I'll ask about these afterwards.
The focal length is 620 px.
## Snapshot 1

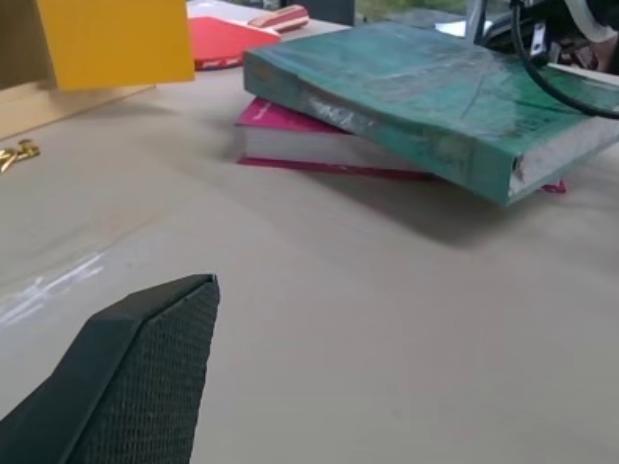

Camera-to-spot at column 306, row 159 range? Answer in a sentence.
Relative to the camera, the spot at column 306, row 159 sits at a depth of 43.3 cm.
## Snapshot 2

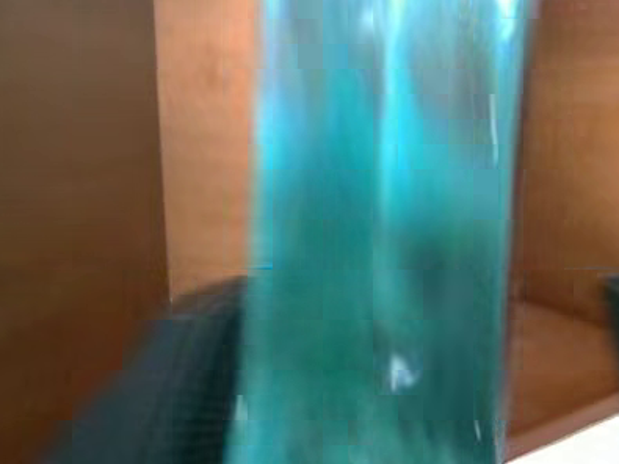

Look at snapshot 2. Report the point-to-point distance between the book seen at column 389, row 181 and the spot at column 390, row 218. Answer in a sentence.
The book seen at column 389, row 181 and the spot at column 390, row 218 sit about 0.5 cm from each other.
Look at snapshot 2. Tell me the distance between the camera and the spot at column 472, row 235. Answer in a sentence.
The spot at column 472, row 235 has a depth from the camera of 7.6 cm.
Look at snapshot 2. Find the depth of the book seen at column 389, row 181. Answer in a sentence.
The book seen at column 389, row 181 has a depth from the camera of 7.6 cm.
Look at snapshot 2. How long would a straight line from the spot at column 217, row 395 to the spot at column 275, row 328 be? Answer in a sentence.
In the real scene, the spot at column 217, row 395 and the spot at column 275, row 328 are separated by 1.1 cm, point to point.
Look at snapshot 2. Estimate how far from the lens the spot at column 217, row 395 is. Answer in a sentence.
The spot at column 217, row 395 lies at roughly 7.7 cm from the camera.
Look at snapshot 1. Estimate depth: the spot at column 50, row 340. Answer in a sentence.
Measured from the camera, the spot at column 50, row 340 is 27.8 cm away.
